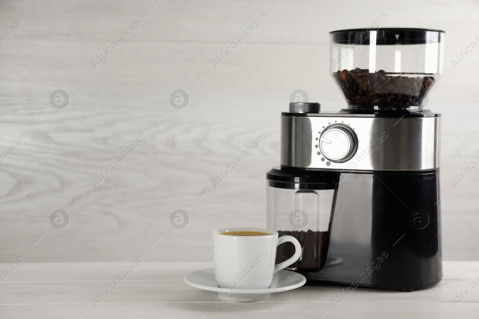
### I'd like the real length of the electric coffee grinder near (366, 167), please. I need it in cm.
Around 27.1 cm

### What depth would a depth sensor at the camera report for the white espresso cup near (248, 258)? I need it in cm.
Around 67.8 cm

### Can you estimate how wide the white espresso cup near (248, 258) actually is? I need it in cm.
Around 5.8 cm

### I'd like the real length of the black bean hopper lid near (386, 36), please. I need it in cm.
Around 11.7 cm

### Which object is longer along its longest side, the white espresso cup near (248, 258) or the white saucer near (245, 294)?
The white saucer

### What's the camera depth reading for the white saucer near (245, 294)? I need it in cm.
Around 68.4 cm

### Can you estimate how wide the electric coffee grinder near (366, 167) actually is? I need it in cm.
Around 16.2 cm

